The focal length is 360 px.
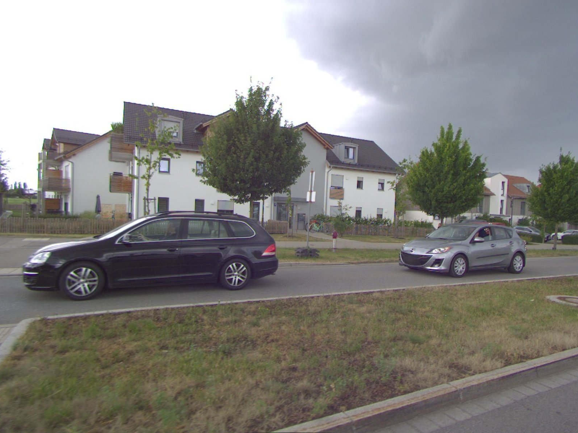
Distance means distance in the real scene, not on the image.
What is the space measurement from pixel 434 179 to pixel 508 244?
9.38 meters

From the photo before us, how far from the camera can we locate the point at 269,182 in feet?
47.1

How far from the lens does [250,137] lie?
1370 cm

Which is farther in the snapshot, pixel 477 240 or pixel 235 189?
pixel 235 189

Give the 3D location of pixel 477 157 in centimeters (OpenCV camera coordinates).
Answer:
(1002, -301, 1880)

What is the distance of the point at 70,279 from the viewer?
5.87 m

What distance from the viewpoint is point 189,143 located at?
27531 mm

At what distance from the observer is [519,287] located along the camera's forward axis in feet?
24.6

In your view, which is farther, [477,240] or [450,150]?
[450,150]

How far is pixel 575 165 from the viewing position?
24928mm

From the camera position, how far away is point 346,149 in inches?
1371

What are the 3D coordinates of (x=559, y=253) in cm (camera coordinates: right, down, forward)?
(1330, 174, 1727)

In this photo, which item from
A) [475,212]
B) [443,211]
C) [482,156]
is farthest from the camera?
[475,212]

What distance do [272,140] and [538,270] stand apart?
987cm

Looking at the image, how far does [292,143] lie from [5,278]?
10.5 metres

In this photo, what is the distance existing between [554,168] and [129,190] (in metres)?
34.2

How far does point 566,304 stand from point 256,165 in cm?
1034

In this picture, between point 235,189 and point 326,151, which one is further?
point 326,151

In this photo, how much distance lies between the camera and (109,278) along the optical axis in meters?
6.00

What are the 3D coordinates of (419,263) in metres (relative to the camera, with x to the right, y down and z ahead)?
(3.66, 1.28, 9.93)

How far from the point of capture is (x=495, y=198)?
57.0m

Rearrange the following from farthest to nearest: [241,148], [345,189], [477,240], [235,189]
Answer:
[345,189] > [235,189] > [241,148] > [477,240]

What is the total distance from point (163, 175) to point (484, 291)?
2457 cm
